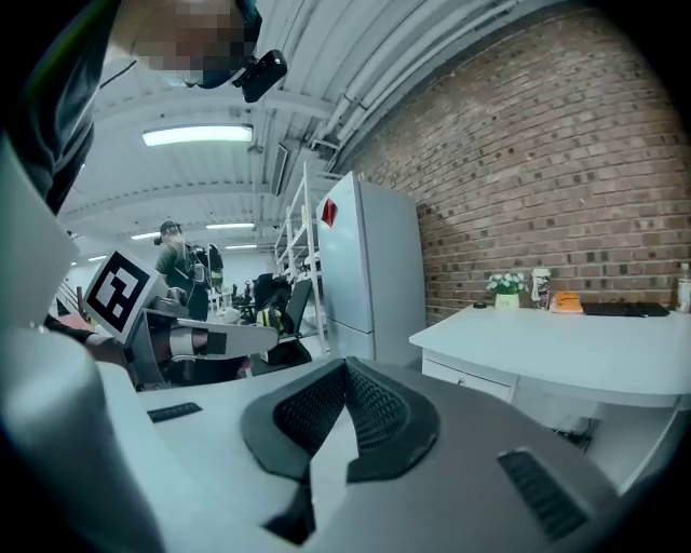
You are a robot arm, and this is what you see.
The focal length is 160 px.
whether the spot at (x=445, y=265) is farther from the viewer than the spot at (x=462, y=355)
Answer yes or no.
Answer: Yes
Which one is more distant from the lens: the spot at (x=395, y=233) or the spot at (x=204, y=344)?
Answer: spot at (x=395, y=233)
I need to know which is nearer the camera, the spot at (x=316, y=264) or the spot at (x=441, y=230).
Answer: spot at (x=441, y=230)
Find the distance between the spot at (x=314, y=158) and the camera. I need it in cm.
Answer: 186.2
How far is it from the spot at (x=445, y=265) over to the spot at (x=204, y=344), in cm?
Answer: 114.5
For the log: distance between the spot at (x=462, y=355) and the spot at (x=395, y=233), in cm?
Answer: 71.3
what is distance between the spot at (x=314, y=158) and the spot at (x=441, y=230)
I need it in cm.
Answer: 186.3
